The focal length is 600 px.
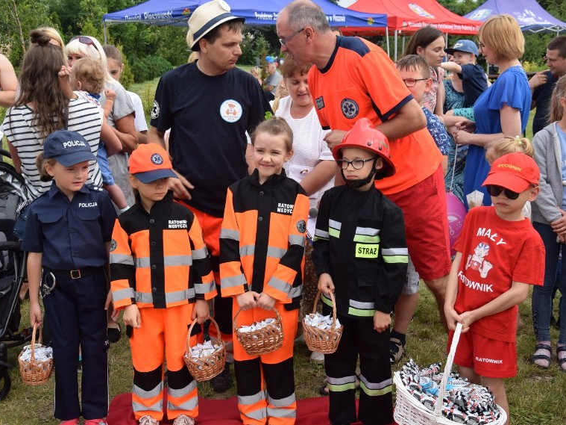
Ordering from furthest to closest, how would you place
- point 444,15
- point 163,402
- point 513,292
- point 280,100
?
point 444,15 → point 280,100 → point 163,402 → point 513,292

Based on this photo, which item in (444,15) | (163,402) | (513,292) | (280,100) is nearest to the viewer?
(513,292)

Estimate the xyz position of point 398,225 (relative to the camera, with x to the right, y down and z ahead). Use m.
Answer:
(0.61, 0.07, 3.17)

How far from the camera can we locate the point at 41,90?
380 cm

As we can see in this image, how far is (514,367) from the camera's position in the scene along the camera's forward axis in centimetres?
313

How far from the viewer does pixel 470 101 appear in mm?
6272

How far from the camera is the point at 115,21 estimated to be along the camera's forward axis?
49.3 ft

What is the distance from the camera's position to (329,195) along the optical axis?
11.0ft

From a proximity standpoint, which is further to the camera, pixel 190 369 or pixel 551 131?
pixel 551 131

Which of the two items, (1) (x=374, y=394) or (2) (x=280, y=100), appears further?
(2) (x=280, y=100)

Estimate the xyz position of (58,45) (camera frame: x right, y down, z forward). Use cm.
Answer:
(-159, -118, 422)

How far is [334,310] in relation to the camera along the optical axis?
3.11 meters

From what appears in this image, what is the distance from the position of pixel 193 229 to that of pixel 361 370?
1251mm

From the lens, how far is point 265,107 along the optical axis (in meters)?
3.88

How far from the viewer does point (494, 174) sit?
304 centimetres

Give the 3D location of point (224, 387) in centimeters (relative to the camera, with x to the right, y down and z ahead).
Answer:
(-40, 121, 413)

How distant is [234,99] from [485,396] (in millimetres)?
2229

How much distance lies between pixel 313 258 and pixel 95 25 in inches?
987

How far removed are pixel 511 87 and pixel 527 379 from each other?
2.08 meters

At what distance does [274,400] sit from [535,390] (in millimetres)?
1782

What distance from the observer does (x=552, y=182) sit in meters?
4.17

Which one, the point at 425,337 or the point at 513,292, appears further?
the point at 425,337

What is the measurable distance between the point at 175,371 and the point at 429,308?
8.98ft
